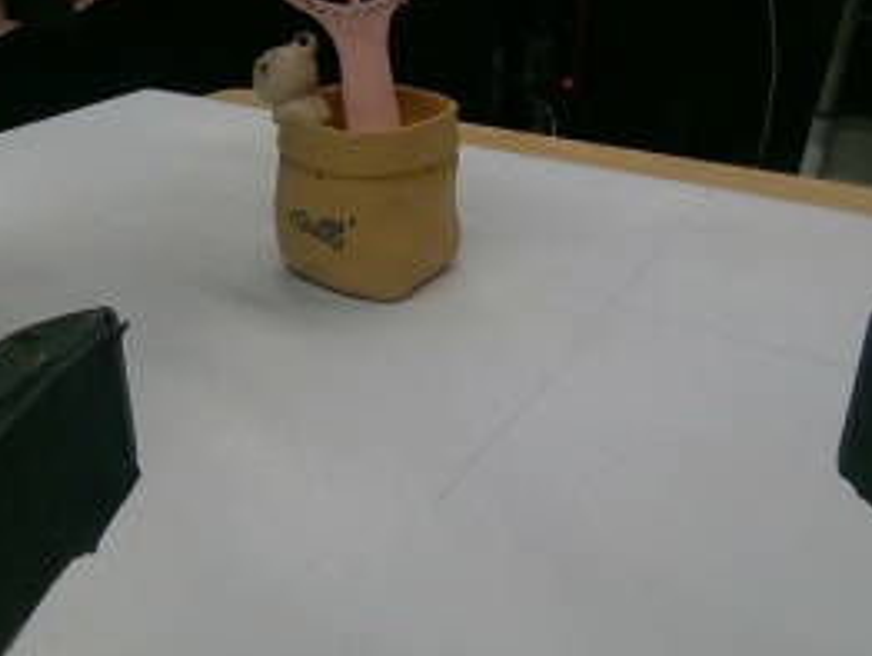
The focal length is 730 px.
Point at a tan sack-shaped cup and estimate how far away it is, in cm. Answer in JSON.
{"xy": [364, 198], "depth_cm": 29.3}
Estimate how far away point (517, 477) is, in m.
0.223
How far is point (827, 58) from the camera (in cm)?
145.9
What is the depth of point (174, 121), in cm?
57.1
